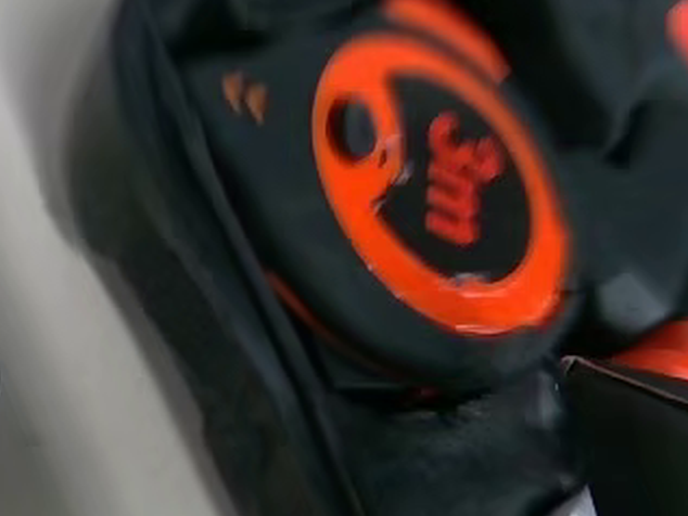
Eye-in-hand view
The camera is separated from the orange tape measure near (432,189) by 0.12m.
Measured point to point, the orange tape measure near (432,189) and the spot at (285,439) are 0.04m apart.
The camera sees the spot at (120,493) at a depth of 0.11m.
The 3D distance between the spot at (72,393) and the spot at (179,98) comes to 0.04m.
